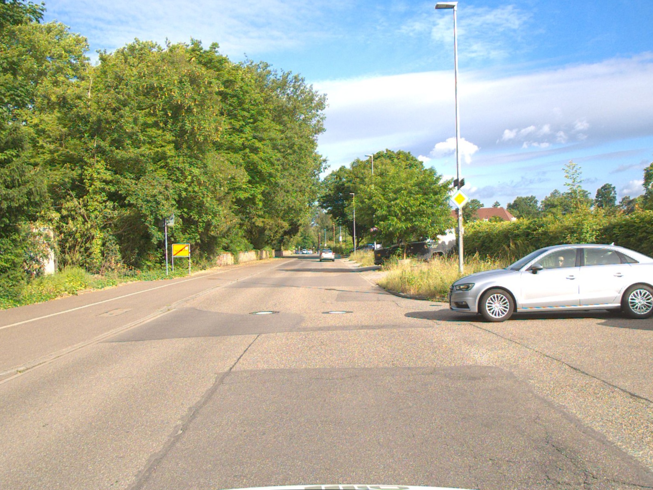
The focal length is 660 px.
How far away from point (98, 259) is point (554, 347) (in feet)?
95.4

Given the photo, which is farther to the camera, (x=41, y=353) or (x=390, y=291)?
(x=390, y=291)

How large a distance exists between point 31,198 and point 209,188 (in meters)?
20.6

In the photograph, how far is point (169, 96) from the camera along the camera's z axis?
38094 millimetres

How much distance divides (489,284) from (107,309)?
1032 centimetres

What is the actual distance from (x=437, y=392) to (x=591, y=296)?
7137 millimetres

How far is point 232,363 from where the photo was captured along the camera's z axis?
8.56 m

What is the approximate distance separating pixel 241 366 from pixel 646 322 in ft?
24.0

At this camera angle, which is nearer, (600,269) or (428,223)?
(600,269)

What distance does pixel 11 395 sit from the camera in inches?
294

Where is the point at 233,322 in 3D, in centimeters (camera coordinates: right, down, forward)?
(-200, 158, 1412)

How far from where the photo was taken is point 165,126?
4038cm

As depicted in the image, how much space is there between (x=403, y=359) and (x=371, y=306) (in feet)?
30.7

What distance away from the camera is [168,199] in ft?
116

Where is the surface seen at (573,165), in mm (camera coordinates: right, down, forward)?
(6744, -2074, 18048)

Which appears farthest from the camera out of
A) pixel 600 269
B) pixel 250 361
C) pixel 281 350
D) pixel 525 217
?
pixel 525 217

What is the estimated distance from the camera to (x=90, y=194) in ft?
111

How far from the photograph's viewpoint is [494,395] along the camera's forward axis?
20.7 ft

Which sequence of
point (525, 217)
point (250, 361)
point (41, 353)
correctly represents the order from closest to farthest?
point (250, 361) → point (41, 353) → point (525, 217)

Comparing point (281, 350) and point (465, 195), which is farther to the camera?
point (465, 195)

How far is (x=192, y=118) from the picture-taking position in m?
37.8

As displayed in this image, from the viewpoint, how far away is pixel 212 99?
40.6 meters

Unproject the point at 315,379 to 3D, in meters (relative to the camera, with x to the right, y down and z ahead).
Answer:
(-0.12, 1.41, 7.24)
